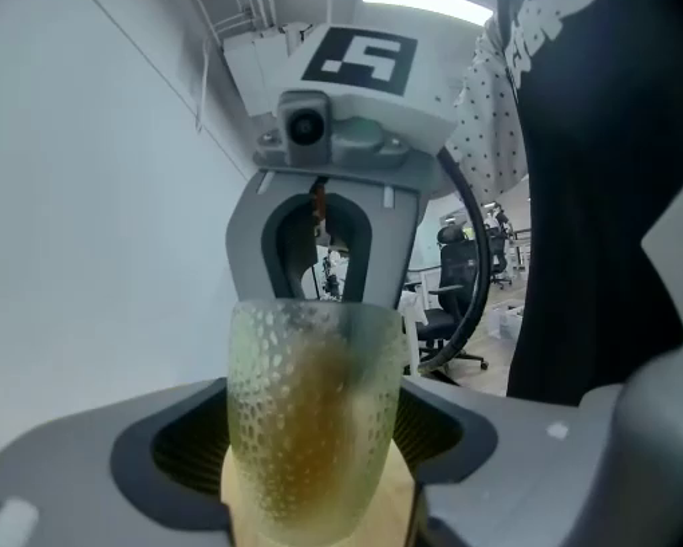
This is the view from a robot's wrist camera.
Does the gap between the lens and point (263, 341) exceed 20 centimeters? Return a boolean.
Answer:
false
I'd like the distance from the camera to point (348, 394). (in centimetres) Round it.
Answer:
8 centimeters
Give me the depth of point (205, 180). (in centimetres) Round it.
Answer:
97 centimeters
